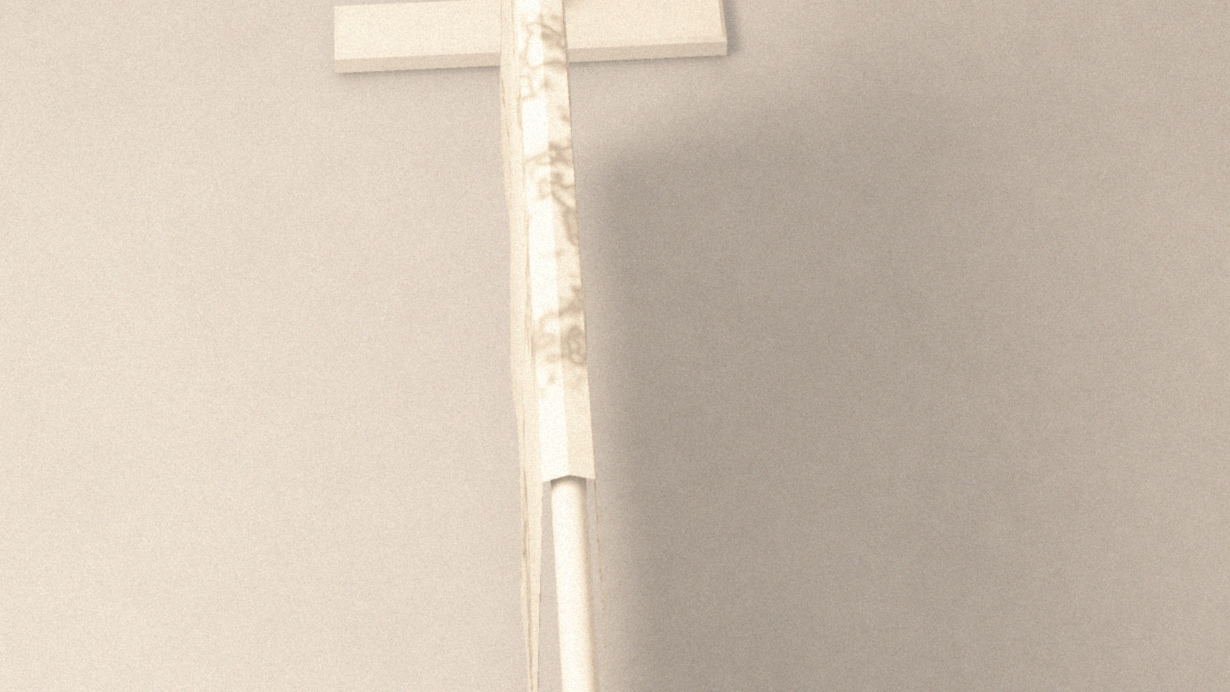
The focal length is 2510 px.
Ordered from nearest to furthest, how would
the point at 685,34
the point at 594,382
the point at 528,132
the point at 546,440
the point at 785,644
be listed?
1. the point at 546,440
2. the point at 528,132
3. the point at 785,644
4. the point at 594,382
5. the point at 685,34

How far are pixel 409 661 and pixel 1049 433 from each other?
24.9 centimetres

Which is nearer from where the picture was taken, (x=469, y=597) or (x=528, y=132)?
(x=528, y=132)

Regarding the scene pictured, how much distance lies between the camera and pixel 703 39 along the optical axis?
1022 mm

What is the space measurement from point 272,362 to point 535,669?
0.276 metres

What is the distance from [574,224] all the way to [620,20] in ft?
1.272

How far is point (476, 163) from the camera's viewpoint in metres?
0.997

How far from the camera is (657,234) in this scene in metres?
0.975

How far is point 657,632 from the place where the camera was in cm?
86.8

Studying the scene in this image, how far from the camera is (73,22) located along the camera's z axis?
1043 mm

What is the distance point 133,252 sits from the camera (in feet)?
3.182

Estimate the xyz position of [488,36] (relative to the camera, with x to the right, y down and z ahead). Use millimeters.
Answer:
(-51, -126, 1022)

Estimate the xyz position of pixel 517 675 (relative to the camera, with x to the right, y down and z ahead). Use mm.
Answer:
(-33, 113, 858)

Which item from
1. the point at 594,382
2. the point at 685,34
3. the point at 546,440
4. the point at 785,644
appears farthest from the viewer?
the point at 685,34

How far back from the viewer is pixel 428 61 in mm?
1021

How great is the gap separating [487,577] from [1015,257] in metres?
0.246

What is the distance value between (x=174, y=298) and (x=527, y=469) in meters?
0.279

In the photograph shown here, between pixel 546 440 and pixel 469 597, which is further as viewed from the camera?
pixel 469 597

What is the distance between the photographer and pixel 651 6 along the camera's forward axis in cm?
103.2

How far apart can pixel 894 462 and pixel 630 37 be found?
8.77 inches

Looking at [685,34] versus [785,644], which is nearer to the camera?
[785,644]

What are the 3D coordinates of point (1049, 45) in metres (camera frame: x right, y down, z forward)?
(0.179, -0.124, 1.035)

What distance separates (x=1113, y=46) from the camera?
40.72 inches
